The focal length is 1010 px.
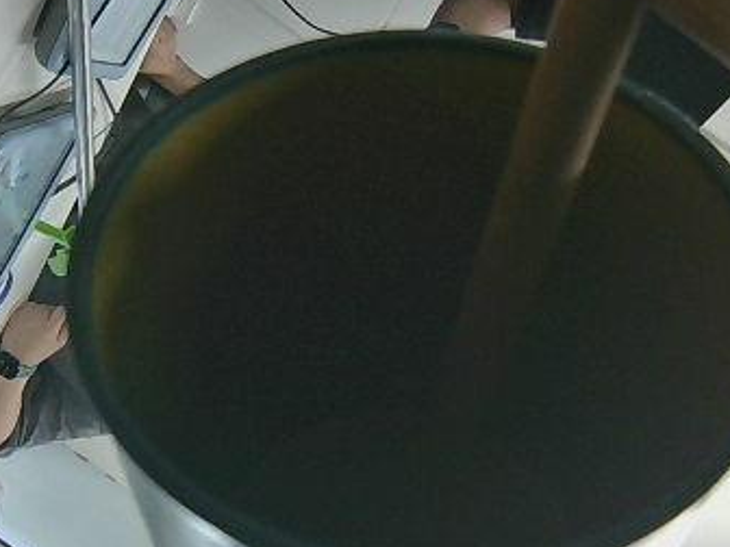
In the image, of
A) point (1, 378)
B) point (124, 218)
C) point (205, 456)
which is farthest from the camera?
point (1, 378)

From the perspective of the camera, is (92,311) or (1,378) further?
(1,378)

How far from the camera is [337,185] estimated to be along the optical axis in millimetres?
151

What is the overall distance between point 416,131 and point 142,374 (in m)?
0.052

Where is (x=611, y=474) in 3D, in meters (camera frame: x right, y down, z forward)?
(0.037, 0.030, 0.153)

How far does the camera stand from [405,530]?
169 millimetres

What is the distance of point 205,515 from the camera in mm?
94

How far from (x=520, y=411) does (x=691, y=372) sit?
1.42 inches

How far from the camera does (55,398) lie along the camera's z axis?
1.643 m

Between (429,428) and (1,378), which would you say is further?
(1,378)

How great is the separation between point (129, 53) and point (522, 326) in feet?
3.238

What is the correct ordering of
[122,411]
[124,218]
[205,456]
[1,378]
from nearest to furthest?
[122,411] < [124,218] < [205,456] < [1,378]

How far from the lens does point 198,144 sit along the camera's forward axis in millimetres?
137

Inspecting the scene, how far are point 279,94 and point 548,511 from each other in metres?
0.079

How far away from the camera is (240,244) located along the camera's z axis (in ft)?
0.492

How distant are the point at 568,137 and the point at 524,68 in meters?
0.022

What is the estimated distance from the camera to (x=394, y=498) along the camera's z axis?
0.172m

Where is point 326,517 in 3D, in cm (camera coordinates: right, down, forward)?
(-0.6, 4.2, 17.1)

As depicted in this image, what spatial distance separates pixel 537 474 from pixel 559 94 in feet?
0.238

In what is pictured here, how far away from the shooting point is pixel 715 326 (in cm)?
12.9

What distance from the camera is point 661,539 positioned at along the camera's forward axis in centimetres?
10.0

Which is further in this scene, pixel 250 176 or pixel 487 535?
pixel 487 535

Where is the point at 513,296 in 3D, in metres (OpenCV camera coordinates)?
(0.020, 0.003, 0.139)
